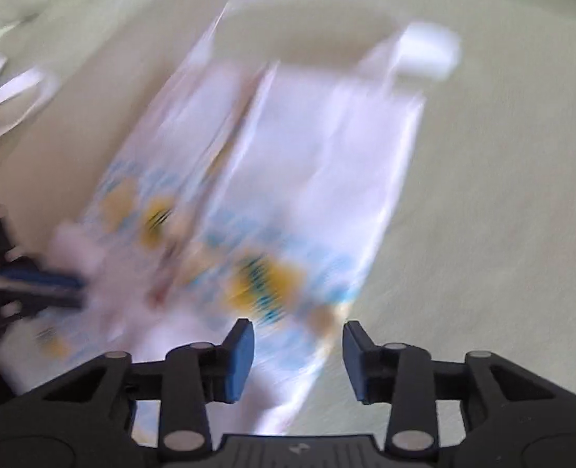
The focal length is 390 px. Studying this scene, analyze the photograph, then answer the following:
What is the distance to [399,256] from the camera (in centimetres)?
19.5

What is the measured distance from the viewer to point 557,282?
0.167 metres

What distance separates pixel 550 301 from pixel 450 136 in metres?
0.118

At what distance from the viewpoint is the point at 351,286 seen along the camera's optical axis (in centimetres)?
19.2

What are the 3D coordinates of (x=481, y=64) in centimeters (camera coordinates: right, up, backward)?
(14.8, 13.1, -25.3)

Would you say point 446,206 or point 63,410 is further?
point 446,206

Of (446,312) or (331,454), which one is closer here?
(331,454)

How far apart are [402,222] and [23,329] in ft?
0.885

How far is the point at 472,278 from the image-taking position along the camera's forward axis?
179 mm

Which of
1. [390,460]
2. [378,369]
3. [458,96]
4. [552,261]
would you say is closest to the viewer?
[390,460]

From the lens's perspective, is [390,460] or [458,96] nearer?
[390,460]

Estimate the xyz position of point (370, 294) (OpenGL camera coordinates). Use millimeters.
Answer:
(41, -30, -191)

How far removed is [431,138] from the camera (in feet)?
0.741

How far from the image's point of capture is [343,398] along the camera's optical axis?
0.560ft

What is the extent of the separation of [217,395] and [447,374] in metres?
0.057

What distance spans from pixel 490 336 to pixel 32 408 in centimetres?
18.3

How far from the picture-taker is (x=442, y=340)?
0.561 feet

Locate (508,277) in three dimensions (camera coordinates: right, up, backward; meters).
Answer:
(0.112, -0.022, -0.174)

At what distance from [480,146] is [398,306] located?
4.50 inches

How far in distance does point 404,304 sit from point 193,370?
129 mm

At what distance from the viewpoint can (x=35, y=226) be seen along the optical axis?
276mm

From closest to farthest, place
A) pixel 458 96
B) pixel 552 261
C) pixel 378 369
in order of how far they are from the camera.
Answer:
pixel 378 369, pixel 552 261, pixel 458 96

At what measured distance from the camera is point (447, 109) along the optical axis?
0.235 m
